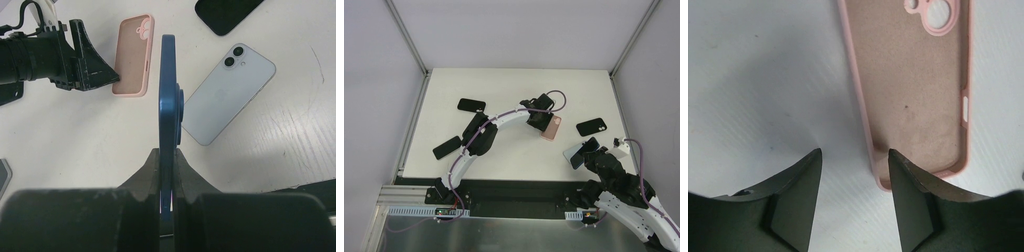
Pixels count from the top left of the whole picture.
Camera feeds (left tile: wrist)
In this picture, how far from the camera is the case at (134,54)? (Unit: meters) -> I'd estimate 0.378 m.
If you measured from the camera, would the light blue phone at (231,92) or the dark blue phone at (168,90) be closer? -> The nearer one is the dark blue phone.
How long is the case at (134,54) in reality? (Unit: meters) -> About 0.156 m.
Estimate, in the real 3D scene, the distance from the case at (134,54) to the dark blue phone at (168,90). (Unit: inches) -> Somewhere around 12.7 in.
